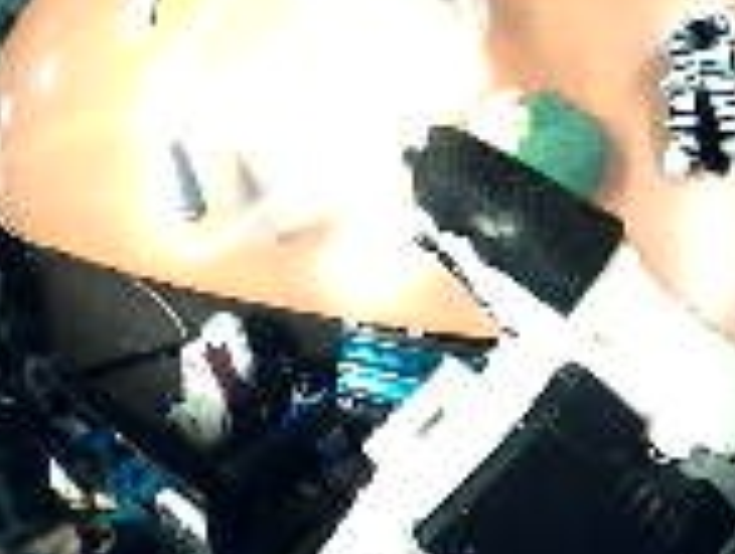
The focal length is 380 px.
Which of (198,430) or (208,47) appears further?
(198,430)

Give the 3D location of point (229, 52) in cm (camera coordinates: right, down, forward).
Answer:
(-19.6, -32.4, 46.6)

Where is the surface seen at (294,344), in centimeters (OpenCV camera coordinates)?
(-28.9, 28.0, 152.0)

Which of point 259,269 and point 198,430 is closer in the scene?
point 259,269

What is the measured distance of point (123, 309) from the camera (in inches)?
86.33

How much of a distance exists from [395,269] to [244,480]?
51.9cm

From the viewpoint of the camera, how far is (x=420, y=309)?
0.50m

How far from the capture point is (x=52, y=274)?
2.77 m

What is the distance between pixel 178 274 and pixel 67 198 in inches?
25.40

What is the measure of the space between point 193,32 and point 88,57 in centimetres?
85.6

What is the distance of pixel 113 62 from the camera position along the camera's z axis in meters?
0.78

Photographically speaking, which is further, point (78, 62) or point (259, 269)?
point (78, 62)

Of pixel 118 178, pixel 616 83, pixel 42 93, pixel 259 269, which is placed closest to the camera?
pixel 616 83

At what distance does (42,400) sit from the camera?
0.87 m

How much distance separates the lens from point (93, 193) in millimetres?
867

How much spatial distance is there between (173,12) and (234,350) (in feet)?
3.51

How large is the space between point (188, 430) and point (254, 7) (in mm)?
1450

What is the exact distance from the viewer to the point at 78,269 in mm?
2490

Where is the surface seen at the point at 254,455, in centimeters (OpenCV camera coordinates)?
(-21.9, 37.0, 72.4)

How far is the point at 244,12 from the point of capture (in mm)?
413

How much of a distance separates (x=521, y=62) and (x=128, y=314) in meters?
2.53

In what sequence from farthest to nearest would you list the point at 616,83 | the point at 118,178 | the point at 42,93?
the point at 42,93
the point at 118,178
the point at 616,83

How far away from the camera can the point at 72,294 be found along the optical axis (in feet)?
8.46
